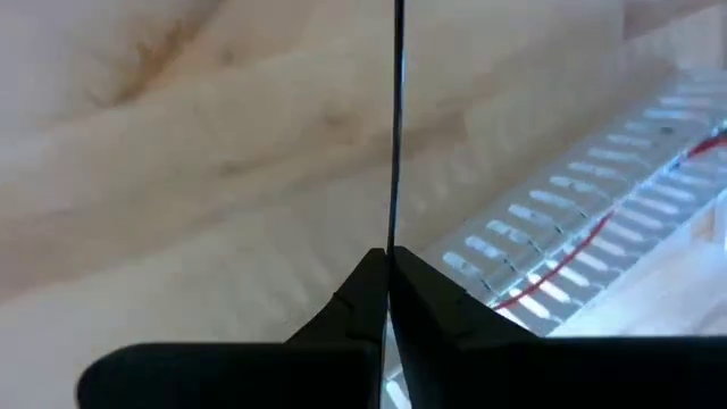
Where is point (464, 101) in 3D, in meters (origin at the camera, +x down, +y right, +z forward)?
(-0.047, 0.048, 0.171)

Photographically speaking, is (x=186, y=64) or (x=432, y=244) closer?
(x=186, y=64)

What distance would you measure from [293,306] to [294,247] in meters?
0.031

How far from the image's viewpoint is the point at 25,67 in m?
0.108

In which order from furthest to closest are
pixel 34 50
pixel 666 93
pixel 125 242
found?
pixel 666 93
pixel 125 242
pixel 34 50

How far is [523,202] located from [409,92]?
86mm

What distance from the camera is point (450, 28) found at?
0.156 meters

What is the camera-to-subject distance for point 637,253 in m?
0.193

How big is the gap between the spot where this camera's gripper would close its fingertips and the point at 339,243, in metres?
0.065

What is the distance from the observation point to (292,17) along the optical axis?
5.15 inches

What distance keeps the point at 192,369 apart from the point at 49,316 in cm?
14.1

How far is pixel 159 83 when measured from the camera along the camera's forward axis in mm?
122

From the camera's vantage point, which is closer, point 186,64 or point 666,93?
point 186,64

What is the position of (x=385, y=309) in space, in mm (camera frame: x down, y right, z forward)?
(20, 5, 70)

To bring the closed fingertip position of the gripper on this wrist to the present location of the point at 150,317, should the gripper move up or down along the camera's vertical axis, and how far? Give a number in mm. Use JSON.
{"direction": "down", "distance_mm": 28}

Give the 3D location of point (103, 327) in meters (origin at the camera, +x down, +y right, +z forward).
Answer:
(0.049, -0.100, 0.142)

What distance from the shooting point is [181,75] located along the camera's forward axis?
0.124m

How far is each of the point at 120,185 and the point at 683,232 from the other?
383 mm

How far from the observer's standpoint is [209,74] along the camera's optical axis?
12.7 cm

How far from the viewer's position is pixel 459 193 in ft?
0.619

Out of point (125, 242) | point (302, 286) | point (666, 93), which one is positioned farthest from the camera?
point (666, 93)

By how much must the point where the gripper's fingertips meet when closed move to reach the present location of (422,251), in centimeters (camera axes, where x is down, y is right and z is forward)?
(0.7, 2.1, 8.3)

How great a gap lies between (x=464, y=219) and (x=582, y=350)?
0.165 metres

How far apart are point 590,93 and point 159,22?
208mm

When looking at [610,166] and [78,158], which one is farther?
[610,166]

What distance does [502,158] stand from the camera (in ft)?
0.631

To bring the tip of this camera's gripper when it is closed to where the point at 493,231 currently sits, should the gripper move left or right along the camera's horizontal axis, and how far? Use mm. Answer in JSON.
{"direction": "right", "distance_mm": 56}
